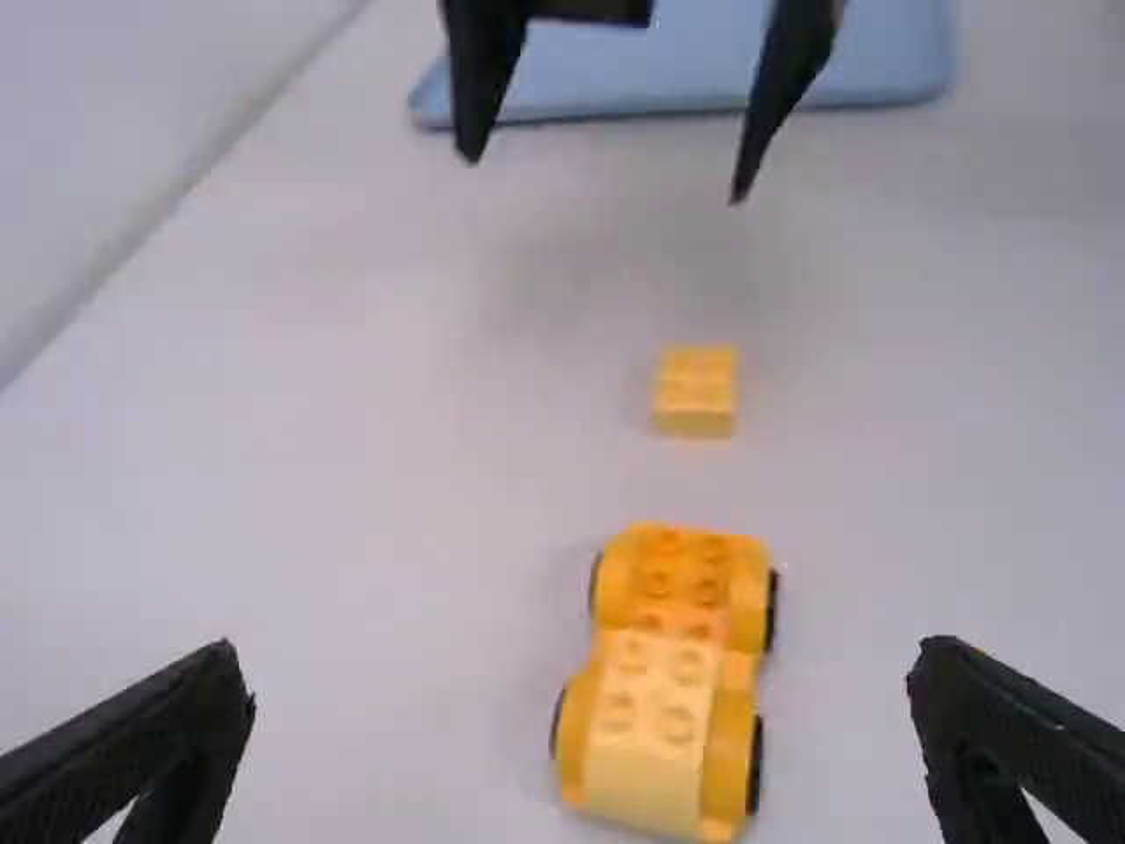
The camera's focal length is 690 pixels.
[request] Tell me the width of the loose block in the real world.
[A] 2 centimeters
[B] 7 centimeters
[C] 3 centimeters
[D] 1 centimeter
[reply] C
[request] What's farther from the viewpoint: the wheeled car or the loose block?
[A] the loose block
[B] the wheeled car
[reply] A
